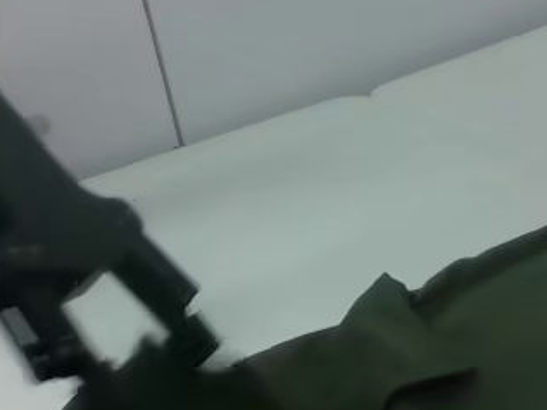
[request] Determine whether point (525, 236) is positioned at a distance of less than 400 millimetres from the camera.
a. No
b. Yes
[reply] a
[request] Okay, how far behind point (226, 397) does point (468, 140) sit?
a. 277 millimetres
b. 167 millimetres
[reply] a
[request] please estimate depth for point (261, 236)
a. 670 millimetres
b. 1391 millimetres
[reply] a
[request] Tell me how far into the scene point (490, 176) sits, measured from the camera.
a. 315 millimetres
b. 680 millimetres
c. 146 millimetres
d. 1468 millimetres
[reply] b
